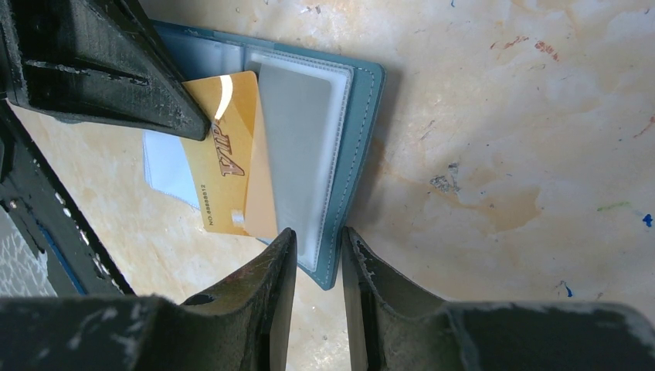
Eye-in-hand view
Operator: what is distance between the spot at x=248, y=93 and the spot at x=347, y=163
Give it in cm.
Robot: The vector from the spot at x=248, y=93 to the spot at x=347, y=163 has a length of 6.3 cm.
Operator: So how much further back is the spot at x=347, y=163 than the spot at x=599, y=115, then, in cm?
Robot: The range offset of the spot at x=347, y=163 beyond the spot at x=599, y=115 is 3.4 cm.
Operator: which is deeper the spot at x=298, y=53 or the spot at x=386, y=291
Robot: In terms of distance to the camera, between the spot at x=298, y=53 and the spot at x=386, y=291 the larger belongs to the spot at x=298, y=53.
Operator: How far does the camera sit from the spot at x=356, y=16, in cm?
Robot: The range from the camera to the spot at x=356, y=16 is 13.4 cm.
